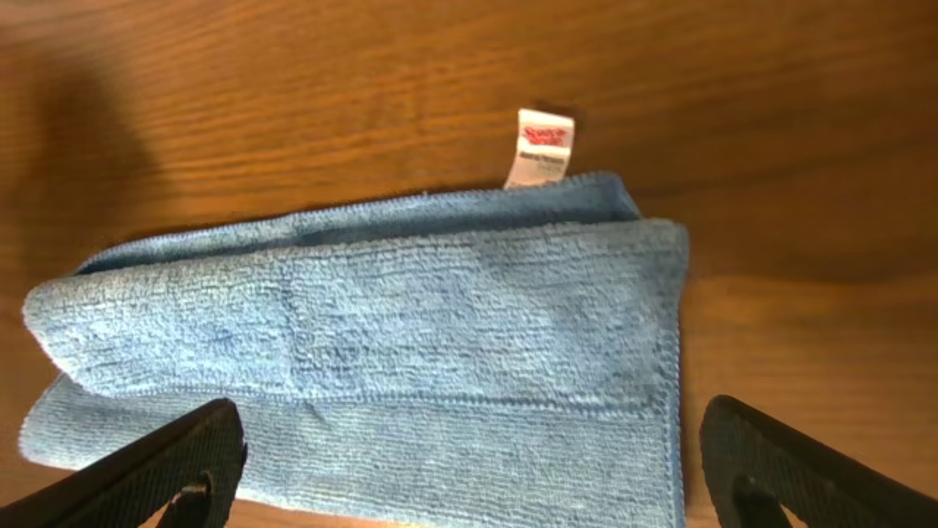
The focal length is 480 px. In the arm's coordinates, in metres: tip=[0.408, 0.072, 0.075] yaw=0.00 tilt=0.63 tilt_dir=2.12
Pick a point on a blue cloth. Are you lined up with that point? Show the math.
Blue cloth: pixel (431, 335)
Spot straight below the gripper: (537, 384)
Offset right in the image ≈ -0.038 m
Offset up in the image ≈ 0.016 m
Image right, in the arm's axes = (cos(yaw), sin(yaw)) = (cos(0.00), sin(0.00)) = (1.000, 0.000)
Image up, in the arm's axes = (-sin(yaw), cos(yaw)) = (0.000, 1.000)
Move = offset right * image right + offset up * image up = -0.038 * (1.000, 0.000) + 0.016 * (0.000, 1.000) = (-0.038, 0.016) m
Target = tip + move = (0.408, 0.072) + (-0.038, 0.016) = (0.370, 0.088) m
Distance to move = sqrt((-0.038)^2 + 0.016^2) = 0.041 m
Lined up (within 0.02 m)? 0.041 >= 0.02, so no
